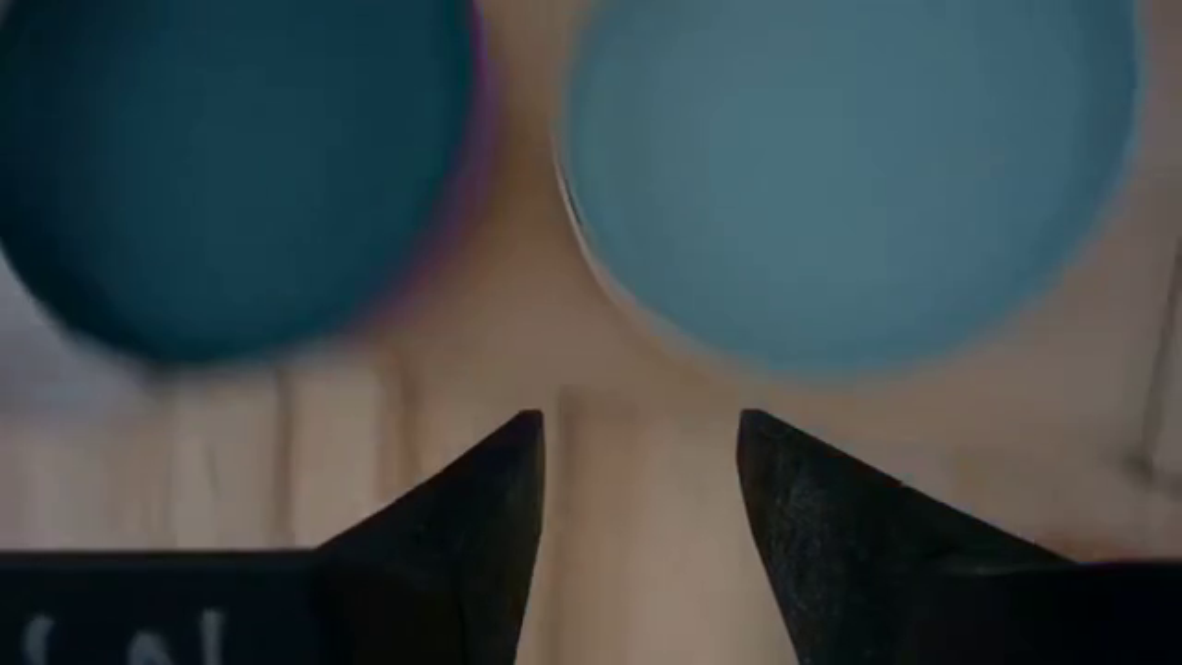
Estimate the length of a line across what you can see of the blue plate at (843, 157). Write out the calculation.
Actual size ≈ 18.0 cm
Edges: (569, 188), (1112, 188)
Size in the image = 1112 - 569 = 543 px
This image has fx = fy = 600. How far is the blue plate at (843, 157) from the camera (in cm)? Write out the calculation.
Depth = focal length × actual size / size in the image = 600 × 18.0 / 543 = 19.9 cm
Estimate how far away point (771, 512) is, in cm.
9.0
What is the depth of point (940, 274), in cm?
20.3
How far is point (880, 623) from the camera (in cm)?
6.4
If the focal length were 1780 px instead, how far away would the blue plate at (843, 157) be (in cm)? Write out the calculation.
Depth = focal length × actual size / size in the image = 1780 × 18.0 / 543 = 59.0 cm
